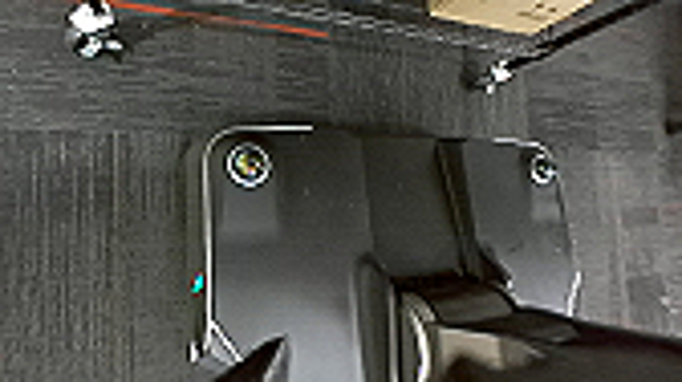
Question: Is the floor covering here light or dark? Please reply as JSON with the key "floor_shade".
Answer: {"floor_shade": "dark"}

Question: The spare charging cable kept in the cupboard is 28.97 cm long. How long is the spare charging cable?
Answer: 28.97 cm

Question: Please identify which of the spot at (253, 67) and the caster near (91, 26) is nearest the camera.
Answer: caster near (91, 26)

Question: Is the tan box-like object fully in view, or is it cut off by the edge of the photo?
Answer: It is cut off by the top edge of the photo.

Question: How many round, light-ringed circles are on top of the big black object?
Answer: Two

